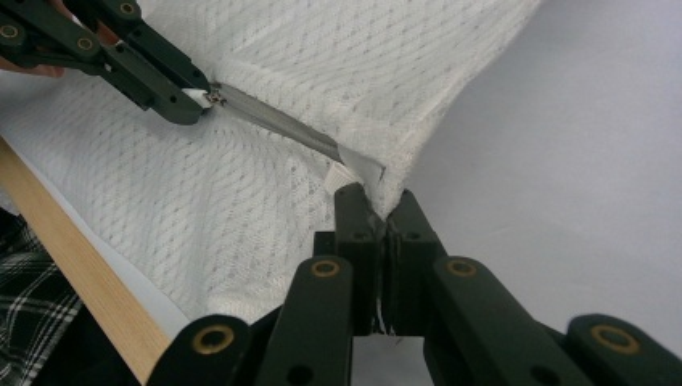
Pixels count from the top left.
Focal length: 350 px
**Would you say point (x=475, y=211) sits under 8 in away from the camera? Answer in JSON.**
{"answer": true}

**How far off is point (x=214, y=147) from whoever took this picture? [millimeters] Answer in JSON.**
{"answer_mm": 175}

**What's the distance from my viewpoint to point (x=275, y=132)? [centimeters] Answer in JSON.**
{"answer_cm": 15.6}

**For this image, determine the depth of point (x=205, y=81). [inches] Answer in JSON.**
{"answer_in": 6.3}

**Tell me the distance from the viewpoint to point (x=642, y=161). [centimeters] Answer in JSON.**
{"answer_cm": 11.6}

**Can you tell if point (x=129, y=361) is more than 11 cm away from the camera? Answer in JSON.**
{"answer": true}

